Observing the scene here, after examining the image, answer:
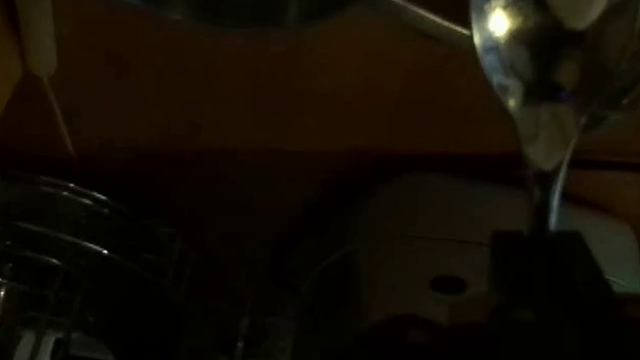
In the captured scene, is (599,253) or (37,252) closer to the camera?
(599,253)

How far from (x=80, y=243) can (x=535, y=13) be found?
1.029ft

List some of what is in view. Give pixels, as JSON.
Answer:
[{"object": "metal spoon", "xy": [498, 57]}]

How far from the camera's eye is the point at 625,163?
317 mm

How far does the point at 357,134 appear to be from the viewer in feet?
1.126

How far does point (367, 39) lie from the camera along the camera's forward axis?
0.932 feet

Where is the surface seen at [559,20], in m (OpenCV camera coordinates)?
(0.046, -0.031, 0.142)

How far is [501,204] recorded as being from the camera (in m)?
0.336

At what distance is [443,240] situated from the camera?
0.328 meters

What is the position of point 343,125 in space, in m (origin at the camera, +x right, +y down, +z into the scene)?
(0.011, -0.024, 0.339)

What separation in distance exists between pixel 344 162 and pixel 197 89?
0.257 feet

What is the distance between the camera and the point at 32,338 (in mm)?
597

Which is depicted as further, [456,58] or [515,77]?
[456,58]

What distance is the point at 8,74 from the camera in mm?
322

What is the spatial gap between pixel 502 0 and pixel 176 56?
0.646 ft

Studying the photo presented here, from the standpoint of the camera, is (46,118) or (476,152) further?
(46,118)

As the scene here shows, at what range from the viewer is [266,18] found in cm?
21.8

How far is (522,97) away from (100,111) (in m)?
0.265
